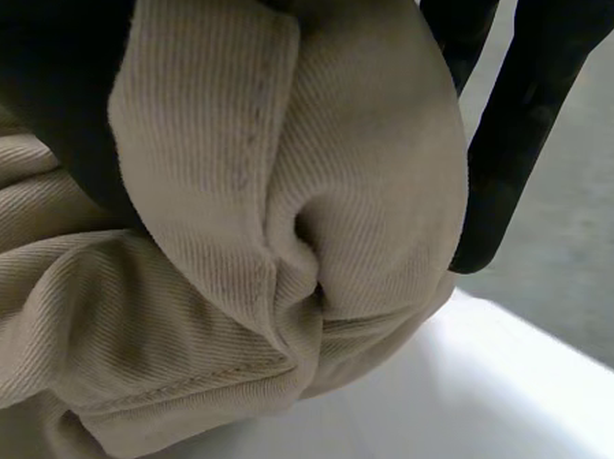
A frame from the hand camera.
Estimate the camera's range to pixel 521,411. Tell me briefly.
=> About 7.8 in.
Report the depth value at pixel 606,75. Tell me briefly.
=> Approximately 20.8 in.
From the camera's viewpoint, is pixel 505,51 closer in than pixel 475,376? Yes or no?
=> no
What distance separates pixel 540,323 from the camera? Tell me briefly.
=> Close to 22.0 in.
